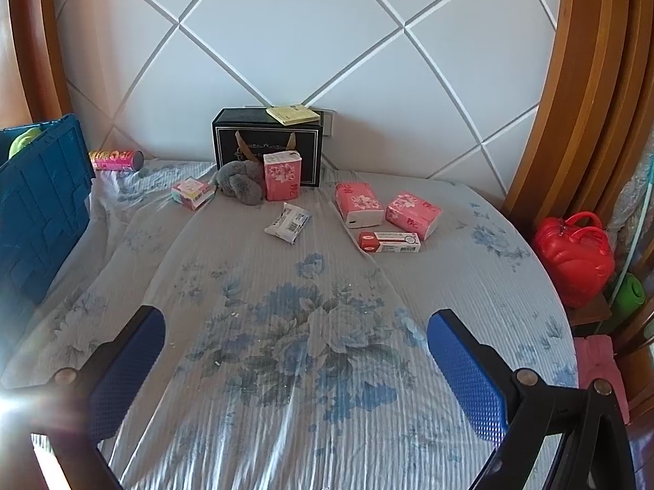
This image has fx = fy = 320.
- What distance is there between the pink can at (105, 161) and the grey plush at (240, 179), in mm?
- 504 mm
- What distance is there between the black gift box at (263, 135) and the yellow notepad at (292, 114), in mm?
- 90 mm
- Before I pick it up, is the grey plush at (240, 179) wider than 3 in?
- yes
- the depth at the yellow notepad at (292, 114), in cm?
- 77.1 cm
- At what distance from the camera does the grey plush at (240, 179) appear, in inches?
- 30.7 in
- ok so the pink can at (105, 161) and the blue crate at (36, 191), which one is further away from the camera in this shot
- the pink can
